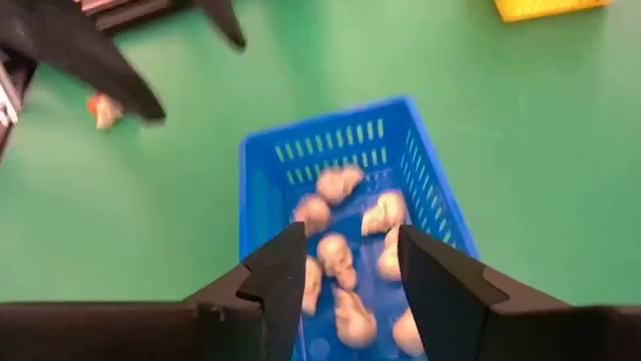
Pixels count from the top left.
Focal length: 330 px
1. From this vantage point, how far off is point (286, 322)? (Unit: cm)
Close to 7.5 cm.
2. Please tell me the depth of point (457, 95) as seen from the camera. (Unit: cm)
The depth is 26.9 cm.
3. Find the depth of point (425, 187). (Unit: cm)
18.8 cm.
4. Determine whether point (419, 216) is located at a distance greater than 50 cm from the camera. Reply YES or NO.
NO.
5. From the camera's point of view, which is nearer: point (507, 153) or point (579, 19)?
Looks like point (507, 153).
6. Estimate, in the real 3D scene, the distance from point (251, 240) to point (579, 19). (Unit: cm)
I'd say 33.6 cm.
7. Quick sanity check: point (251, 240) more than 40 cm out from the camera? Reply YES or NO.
NO.
